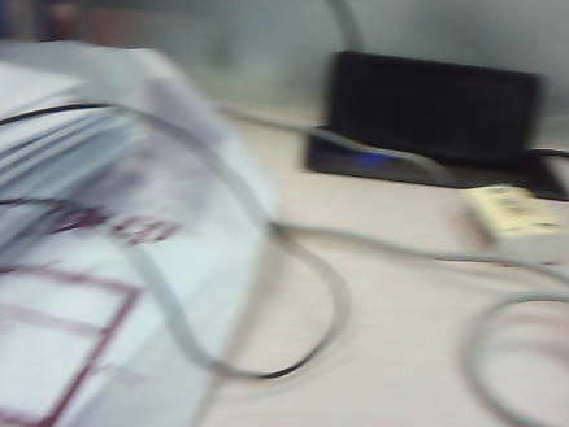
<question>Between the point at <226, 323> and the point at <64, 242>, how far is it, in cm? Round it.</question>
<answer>11 centimeters</answer>
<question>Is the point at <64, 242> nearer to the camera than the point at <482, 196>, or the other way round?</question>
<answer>the point at <64, 242></answer>
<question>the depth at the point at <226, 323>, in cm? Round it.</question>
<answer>33 centimeters</answer>
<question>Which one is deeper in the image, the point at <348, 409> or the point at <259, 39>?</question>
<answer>the point at <259, 39></answer>
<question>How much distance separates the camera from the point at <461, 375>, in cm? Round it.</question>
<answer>33 centimeters</answer>
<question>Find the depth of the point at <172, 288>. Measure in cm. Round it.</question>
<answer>33 centimeters</answer>
